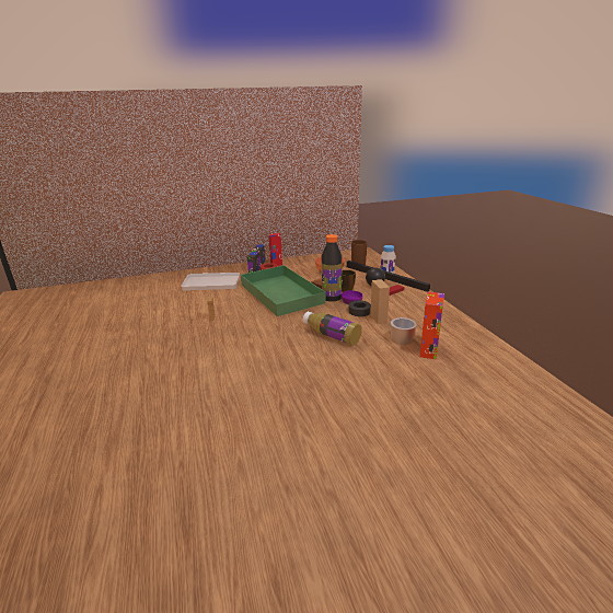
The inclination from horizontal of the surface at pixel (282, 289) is 0 deg.
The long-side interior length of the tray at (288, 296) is 24.1 centimetres.
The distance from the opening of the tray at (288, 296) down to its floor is 3.2 centimetres.
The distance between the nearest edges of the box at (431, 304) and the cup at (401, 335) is 1.6 centimetres.
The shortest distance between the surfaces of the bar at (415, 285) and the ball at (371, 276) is 3.7 centimetres.
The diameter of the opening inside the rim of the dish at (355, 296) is 5.6 centimetres.
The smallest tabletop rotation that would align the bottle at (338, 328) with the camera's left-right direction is 39 deg.
